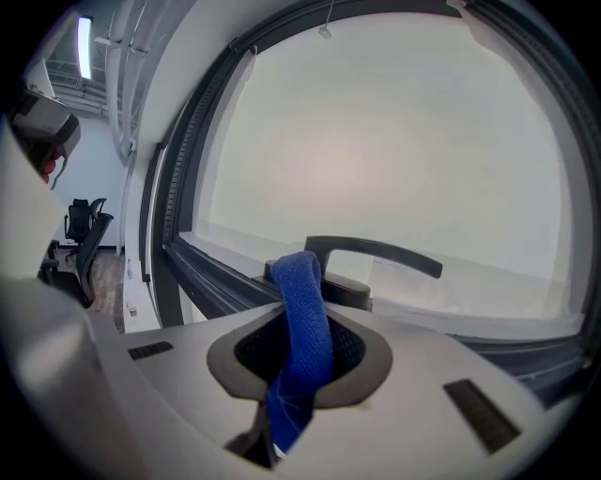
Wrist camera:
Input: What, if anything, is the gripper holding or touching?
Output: The gripper appears to be touching a strip of blue fabric.
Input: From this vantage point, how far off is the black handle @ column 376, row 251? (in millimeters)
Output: As far as I can tell, the black handle @ column 376, row 251 is 109mm from the camera.
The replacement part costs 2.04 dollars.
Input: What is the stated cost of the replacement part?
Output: The replacement part costs 2.04 dollars.
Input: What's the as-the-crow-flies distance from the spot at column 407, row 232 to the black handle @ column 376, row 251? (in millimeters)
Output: The real-world distance between the spot at column 407, row 232 and the black handle @ column 376, row 251 is approximately 46mm.
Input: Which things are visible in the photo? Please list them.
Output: Window, handle, blue fabric strip, office chairs, ceiling light, gripper
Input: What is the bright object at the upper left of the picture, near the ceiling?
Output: A ceiling light
